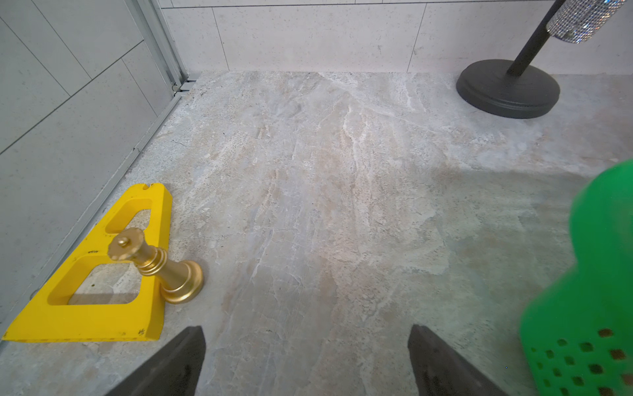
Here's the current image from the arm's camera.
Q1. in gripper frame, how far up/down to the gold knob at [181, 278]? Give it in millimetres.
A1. It's 22 millimetres down in the gripper's frame.

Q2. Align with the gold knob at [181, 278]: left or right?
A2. Left, I think.

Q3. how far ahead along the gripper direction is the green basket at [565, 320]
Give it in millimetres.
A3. Around 9 millimetres forward.

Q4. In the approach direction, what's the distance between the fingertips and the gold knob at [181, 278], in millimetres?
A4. About 54 millimetres, forward only.

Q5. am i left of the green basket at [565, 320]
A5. Yes.

